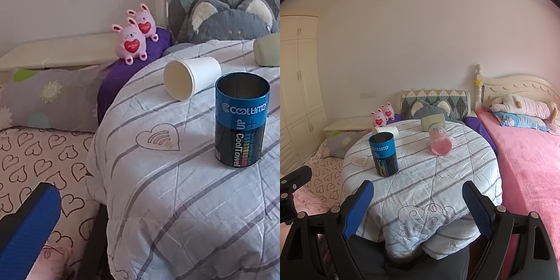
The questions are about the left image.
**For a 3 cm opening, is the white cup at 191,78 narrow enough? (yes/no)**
no

